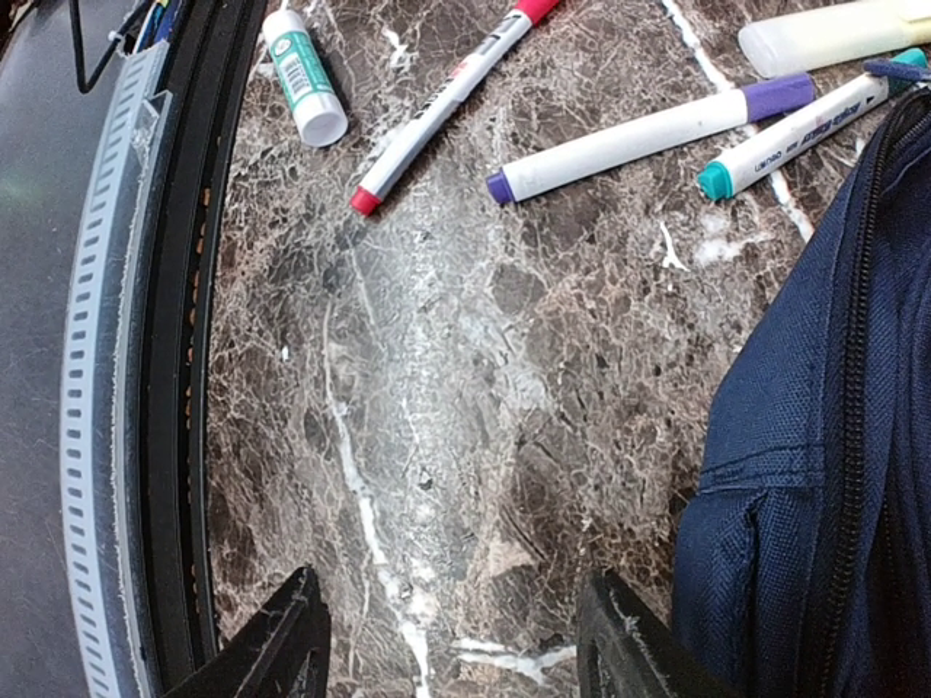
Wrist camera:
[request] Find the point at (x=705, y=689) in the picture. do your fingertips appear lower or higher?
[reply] Higher.
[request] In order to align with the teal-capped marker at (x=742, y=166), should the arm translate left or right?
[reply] Right.
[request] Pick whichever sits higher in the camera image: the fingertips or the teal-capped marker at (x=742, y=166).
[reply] The teal-capped marker at (x=742, y=166).
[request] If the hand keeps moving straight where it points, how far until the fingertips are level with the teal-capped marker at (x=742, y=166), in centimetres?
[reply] Roughly 8 cm.
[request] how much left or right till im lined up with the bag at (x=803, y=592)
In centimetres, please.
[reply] Right 7 cm.
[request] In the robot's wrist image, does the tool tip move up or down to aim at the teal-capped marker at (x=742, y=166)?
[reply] Up.
